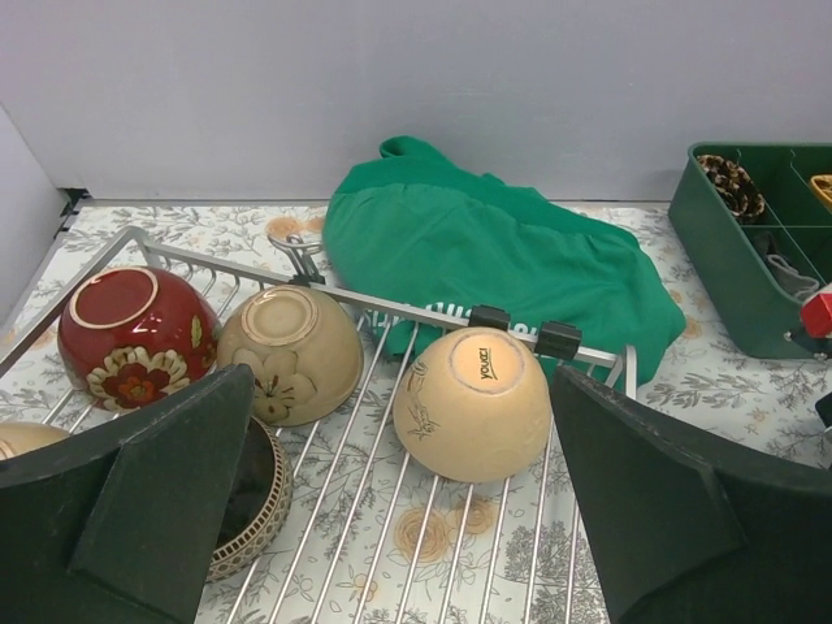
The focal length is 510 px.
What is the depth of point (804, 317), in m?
0.290
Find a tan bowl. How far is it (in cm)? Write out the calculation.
Location: (287, 351)
Edges: (249, 297), (335, 408)
Span in pixels = √((335 − 249)² + (408 − 297)²) = 140 px
Real span ≈ 9.9 cm
Depth = focal length × real span / span in pixels = 510 × 9.9 / 140 = 36.1 cm
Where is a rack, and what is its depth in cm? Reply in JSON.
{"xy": [390, 310], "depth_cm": 40.6}
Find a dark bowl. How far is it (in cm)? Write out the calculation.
Location: (254, 499)
Edges: (240, 570), (276, 439)
Span in pixels = √((276 − 240)² + (570 − 439)²) = 136 px
Real span ≈ 7.8 cm
Depth = focal length × real span / span in pixels = 510 × 7.8 / 136 = 29.2 cm
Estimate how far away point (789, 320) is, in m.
0.413
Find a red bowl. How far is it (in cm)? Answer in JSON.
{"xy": [131, 337], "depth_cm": 34.1}
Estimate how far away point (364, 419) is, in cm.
41.8
